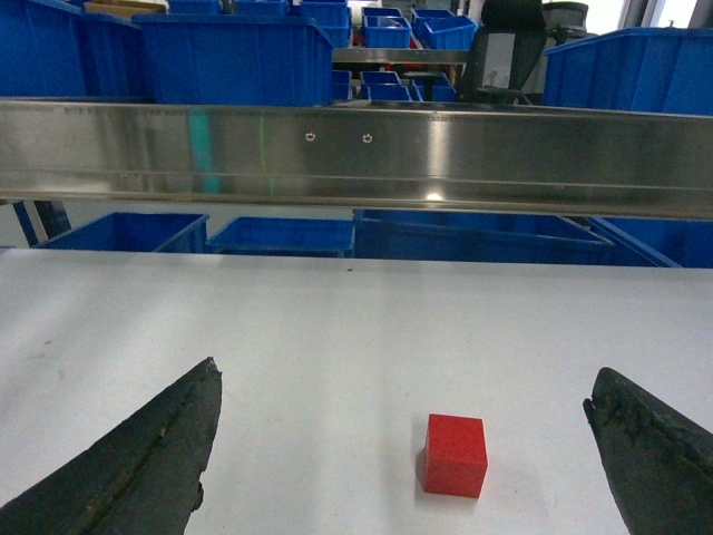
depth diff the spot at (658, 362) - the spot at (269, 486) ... 117 mm
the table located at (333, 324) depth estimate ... 436 mm
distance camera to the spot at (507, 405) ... 351 mm
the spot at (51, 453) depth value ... 307 mm
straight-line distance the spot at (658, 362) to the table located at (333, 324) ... 302 mm
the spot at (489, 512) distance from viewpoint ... 274 mm
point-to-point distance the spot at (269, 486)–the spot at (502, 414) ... 180 mm
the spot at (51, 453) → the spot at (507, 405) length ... 333 mm
